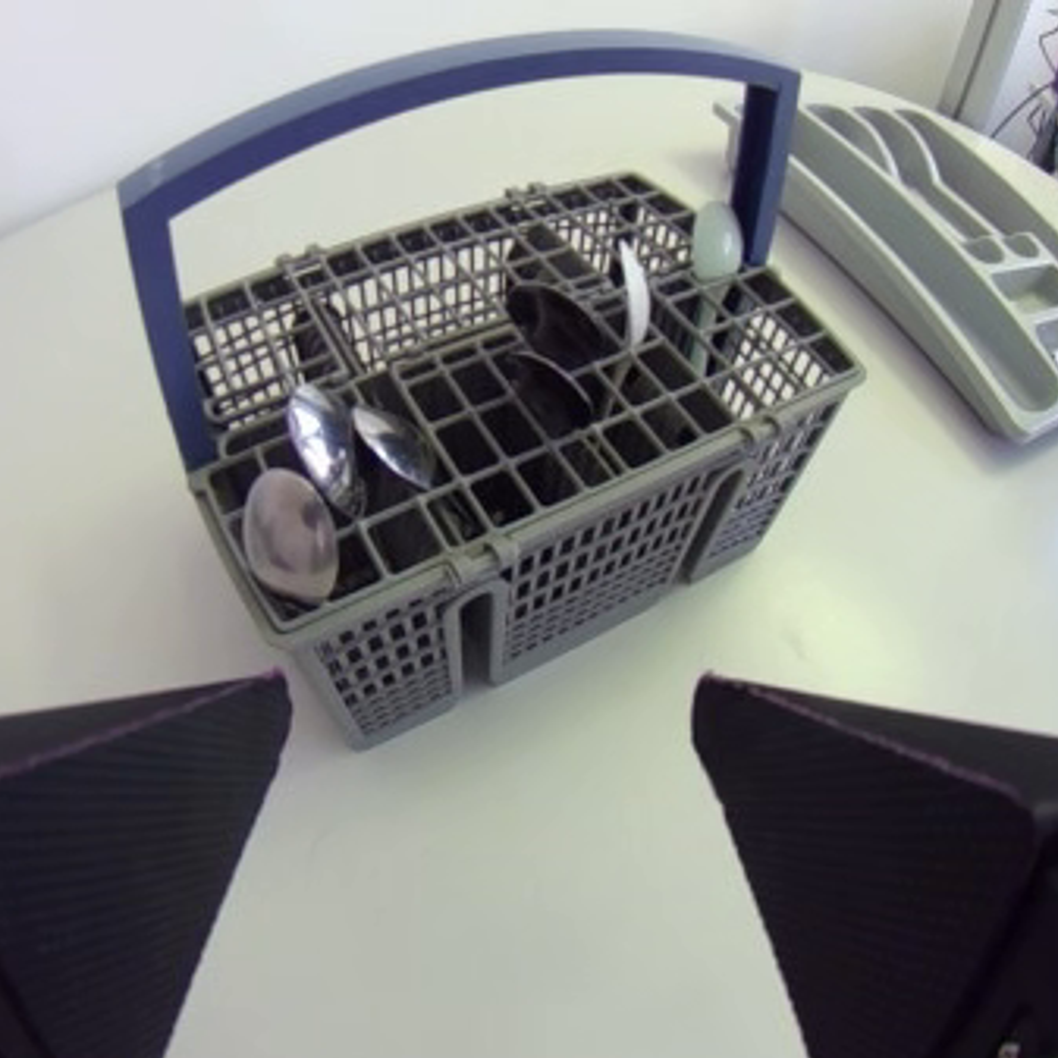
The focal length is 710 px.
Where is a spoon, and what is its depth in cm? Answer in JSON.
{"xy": [287, 522], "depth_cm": 16.3}
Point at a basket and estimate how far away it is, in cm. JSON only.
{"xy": [566, 522], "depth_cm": 19.2}
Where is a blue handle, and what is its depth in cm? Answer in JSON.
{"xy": [491, 64], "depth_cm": 13.8}
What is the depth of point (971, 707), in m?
0.276
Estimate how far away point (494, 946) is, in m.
0.227
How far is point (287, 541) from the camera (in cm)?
16.4
